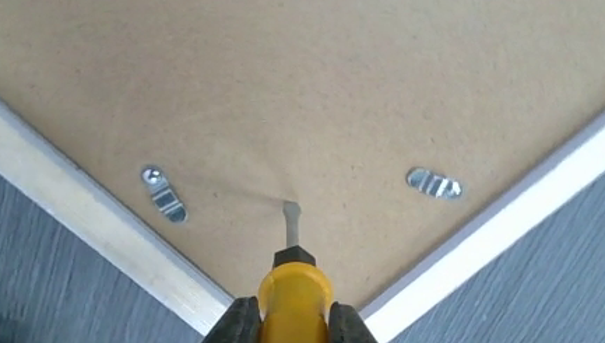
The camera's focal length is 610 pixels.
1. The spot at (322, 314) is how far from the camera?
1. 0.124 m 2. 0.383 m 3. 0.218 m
1. 0.124 m
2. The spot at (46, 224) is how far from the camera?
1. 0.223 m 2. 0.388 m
1. 0.223 m
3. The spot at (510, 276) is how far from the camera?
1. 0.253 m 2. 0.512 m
1. 0.253 m
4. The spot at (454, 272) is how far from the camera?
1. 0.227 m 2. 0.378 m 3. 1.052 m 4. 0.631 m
1. 0.227 m
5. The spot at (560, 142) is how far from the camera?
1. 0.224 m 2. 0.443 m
1. 0.224 m
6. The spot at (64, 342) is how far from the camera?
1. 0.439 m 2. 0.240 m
2. 0.240 m
